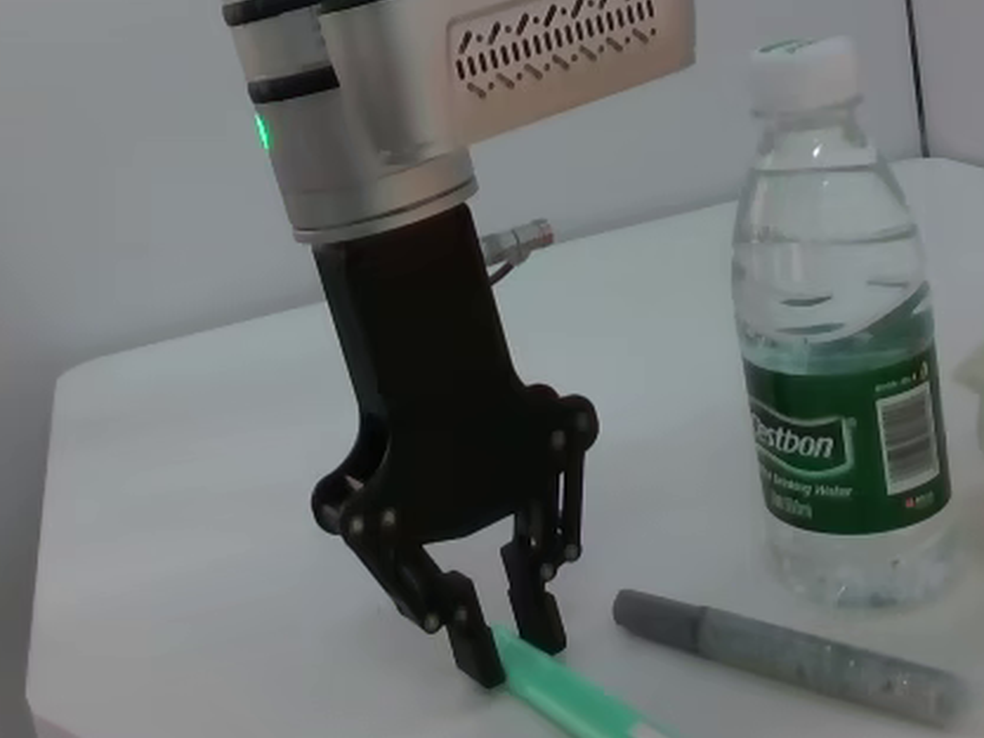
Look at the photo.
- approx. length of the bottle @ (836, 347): 179 millimetres
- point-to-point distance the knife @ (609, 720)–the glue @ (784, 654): 57 millimetres
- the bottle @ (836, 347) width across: 61 millimetres
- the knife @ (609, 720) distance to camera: 404 millimetres
